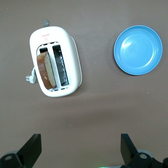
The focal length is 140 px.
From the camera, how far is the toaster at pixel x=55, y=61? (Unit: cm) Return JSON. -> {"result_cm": 44}
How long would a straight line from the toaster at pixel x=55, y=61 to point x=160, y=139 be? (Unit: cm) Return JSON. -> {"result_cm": 59}
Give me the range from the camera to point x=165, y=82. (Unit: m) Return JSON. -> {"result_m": 0.58}
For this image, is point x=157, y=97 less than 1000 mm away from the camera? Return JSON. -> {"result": true}
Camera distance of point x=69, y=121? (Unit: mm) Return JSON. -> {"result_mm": 627}
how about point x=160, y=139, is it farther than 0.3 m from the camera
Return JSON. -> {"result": true}
